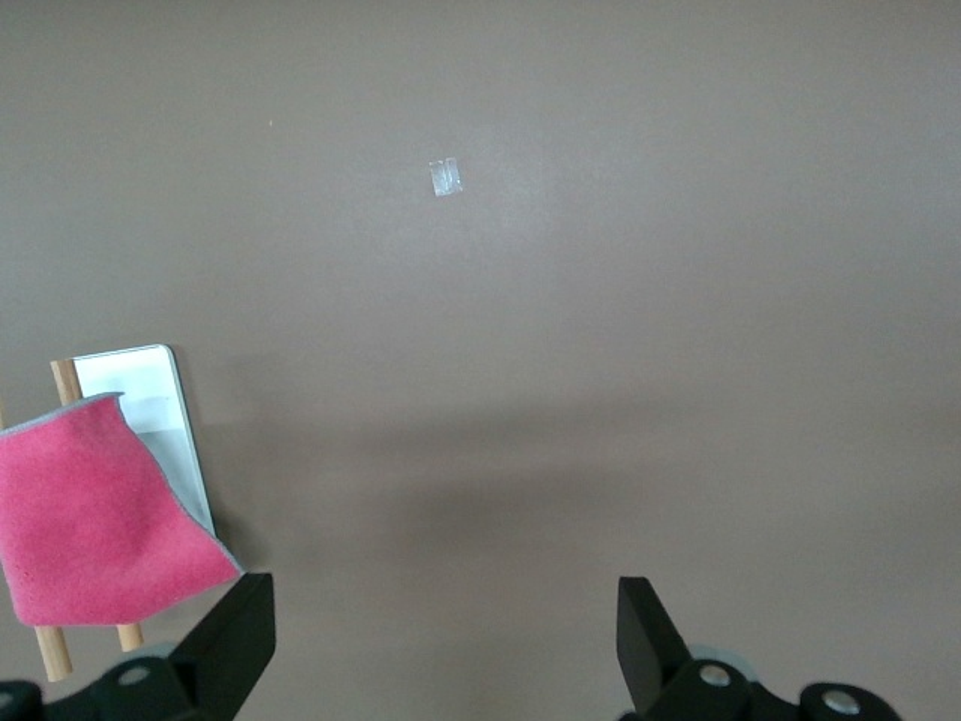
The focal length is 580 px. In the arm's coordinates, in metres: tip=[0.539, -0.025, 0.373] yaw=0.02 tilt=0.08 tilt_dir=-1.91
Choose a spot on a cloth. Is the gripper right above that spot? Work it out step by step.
Cloth: at (101, 547)
Spot straight below the gripper: (485, 368)
Error right in the picture ≈ -0.301 m
Error up in the picture ≈ -0.118 m
Picture right, in the arm's axes = (cos(yaw), sin(yaw)) = (cos(0.02), sin(0.02)) = (1.000, 0.020)
Picture up, in the arm's axes = (-sin(yaw), cos(yaw)) = (-0.020, 1.000)
Move = error right * picture right + error up * picture up = -0.301 * (1.000, 0.020) + (-0.118) * (-0.020, 1.000) = (-0.299, -0.124) m
New position = tip + move = (0.539, -0.025) + (-0.299, -0.124) = (0.240, -0.149) m
Distance to move = sqrt((-0.299)^2 + (-0.124)^2) = 0.324 m
Lined up (within 0.02 m)? 0.324 >= 0.02, so no
